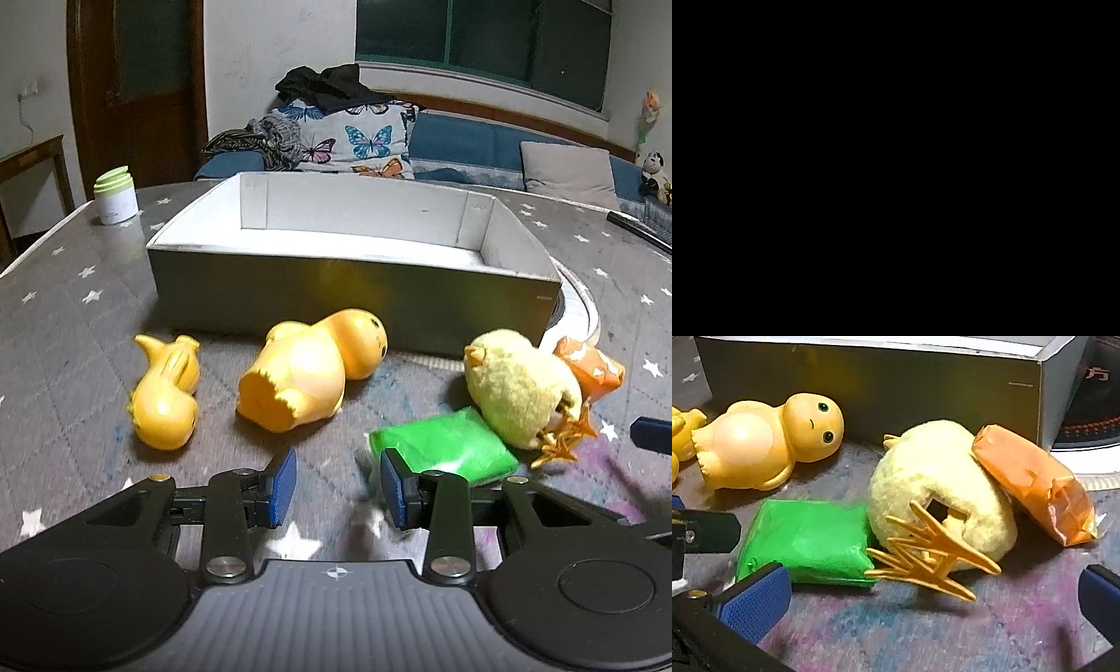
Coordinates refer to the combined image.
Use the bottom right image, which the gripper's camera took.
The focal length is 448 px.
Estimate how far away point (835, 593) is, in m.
0.192
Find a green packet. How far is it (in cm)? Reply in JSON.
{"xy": [808, 542], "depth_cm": 18.7}
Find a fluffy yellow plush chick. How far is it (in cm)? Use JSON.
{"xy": [940, 494], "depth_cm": 17.0}
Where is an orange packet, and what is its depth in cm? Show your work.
Position in the image: (1030, 488)
Edge pixels: (1019, 504), (1059, 462)
Apparent span = sqrt((1059 - 1019)^2 + (504 - 462)^2) = 58 px
Physical span: about 2.2 cm
Distance from the camera = focal length * physical span / apparent span = 448 * 2.2 / 58 = 17.0 cm
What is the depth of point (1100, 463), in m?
0.250
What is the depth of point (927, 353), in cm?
22.4
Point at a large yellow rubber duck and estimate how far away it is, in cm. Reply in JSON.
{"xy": [766, 446], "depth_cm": 24.2}
